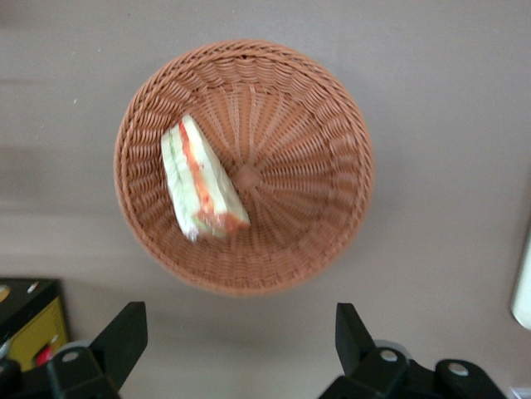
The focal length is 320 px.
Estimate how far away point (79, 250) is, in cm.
45.5
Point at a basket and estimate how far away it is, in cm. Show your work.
Pixel: (348, 124)
Opposite edges: (120, 201), (367, 133)
Apparent size = √((367 - 120)² + (201 - 133)²) = 256 px
Physical size ≈ 28.9 cm
Depth = focal length · physical size / apparent size = 320 · 28.9 / 256 = 36.1 cm
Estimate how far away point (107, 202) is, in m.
0.433
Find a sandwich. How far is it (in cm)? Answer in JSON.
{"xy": [202, 180], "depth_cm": 31.5}
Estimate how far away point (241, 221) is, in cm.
34.6
